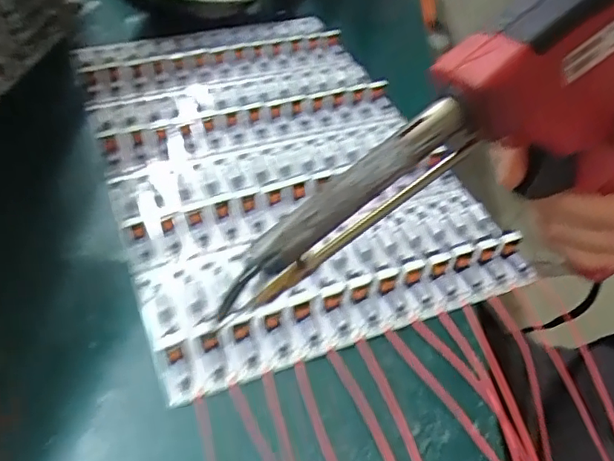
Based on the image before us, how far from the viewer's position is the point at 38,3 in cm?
43.3

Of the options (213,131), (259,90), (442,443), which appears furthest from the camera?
(259,90)

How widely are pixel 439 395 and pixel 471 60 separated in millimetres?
142

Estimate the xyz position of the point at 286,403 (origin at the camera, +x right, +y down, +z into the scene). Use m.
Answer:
(-0.009, 0.074, 0.237)

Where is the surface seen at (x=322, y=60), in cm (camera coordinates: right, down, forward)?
(1.2, -12.8, 42.0)

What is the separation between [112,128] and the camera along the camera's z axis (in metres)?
0.35

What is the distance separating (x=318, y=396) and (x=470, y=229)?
13.5 centimetres

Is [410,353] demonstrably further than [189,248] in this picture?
No

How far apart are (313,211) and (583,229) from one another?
13.7 centimetres

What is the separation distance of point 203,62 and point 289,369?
0.827ft

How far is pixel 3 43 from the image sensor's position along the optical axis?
1.300 ft

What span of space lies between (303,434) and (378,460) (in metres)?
0.03

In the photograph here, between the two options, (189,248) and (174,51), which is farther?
(174,51)

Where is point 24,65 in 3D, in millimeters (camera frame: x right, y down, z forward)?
(-212, -124, 417)

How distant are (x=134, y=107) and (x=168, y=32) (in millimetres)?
97

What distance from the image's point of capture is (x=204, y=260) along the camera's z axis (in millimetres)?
284

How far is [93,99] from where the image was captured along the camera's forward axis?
0.38m

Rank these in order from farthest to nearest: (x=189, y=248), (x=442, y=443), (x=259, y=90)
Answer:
(x=259, y=90)
(x=189, y=248)
(x=442, y=443)

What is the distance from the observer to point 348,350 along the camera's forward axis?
254 millimetres

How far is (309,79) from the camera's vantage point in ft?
1.31

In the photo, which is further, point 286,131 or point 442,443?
point 286,131

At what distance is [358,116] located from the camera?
37.4cm

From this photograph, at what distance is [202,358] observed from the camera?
0.24 metres
